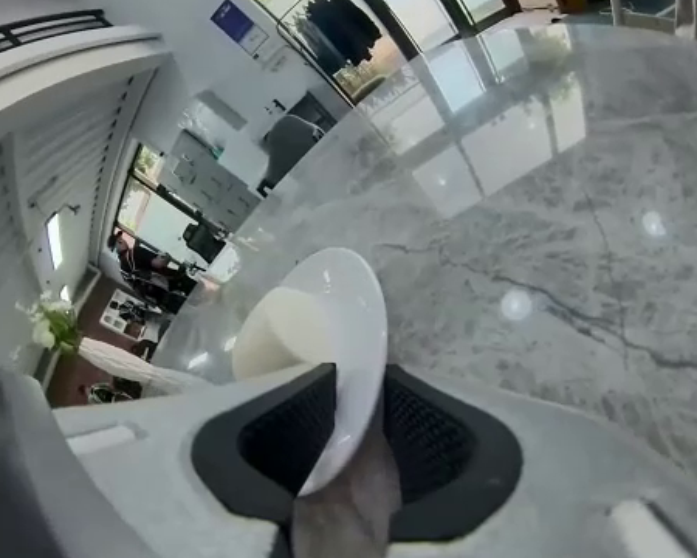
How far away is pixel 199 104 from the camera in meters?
1.969

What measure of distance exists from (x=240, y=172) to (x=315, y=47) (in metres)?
1.670

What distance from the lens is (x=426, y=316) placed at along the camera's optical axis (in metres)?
0.112

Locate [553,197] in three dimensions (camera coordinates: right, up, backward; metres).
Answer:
(0.100, 0.038, -0.087)

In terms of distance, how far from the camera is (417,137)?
0.634 feet

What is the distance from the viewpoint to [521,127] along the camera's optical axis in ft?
0.378

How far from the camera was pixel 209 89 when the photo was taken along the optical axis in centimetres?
208.7

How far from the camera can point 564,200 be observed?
8.3 cm

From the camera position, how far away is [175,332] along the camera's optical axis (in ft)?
1.682

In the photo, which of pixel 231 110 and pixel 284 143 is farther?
pixel 231 110

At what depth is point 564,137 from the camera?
90 millimetres

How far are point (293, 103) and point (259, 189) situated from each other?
6.110 feet

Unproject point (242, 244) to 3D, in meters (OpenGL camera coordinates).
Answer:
(-0.204, 0.064, -0.426)

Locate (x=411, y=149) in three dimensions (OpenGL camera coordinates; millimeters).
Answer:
(57, 118, -190)

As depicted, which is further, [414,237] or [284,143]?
[284,143]

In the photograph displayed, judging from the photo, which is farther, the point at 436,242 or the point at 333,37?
the point at 333,37

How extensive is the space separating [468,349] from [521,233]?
60mm

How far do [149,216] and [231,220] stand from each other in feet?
7.088

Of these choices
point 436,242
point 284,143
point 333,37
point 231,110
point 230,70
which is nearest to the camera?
point 436,242

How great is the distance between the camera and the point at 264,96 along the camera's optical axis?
2.232 m

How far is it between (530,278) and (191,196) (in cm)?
371.7

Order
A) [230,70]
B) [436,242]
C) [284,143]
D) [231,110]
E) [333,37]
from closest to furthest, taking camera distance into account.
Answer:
[436,242] < [284,143] < [333,37] < [230,70] < [231,110]

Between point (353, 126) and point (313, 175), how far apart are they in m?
0.110
